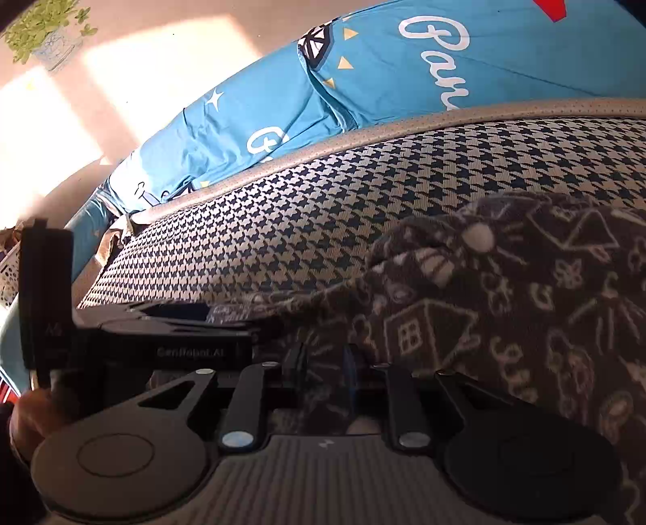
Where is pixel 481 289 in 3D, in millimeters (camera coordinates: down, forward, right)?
(4, 109, 63)

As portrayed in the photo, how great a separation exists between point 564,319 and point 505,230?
4.6 centimetres

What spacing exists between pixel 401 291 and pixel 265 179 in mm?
339

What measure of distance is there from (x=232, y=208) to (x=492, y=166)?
33.9 centimetres

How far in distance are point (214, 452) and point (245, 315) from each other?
0.177m

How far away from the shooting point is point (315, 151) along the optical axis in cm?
38.2

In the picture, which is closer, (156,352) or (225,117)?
(156,352)

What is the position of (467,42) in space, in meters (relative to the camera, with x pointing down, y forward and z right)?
(-0.278, 0.240, 0.167)

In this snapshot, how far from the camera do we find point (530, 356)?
0.089 meters

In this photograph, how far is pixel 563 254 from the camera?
9.7 centimetres

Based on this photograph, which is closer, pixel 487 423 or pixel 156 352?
pixel 487 423

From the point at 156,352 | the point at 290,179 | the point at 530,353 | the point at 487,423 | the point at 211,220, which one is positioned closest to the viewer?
the point at 487,423

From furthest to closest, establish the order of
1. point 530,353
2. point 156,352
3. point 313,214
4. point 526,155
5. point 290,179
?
1. point 290,179
2. point 313,214
3. point 526,155
4. point 156,352
5. point 530,353

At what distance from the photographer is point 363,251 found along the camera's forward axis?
23.9cm

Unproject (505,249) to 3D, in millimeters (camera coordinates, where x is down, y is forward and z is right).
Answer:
(-12, 109, 75)

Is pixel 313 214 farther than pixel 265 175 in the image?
No

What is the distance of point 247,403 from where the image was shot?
0.069m

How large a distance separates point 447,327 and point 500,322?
0.074 feet

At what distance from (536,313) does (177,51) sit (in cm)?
113.1

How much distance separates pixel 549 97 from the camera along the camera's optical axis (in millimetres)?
231

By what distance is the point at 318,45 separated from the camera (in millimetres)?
313

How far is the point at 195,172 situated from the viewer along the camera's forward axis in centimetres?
50.7

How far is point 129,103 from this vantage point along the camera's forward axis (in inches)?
27.54
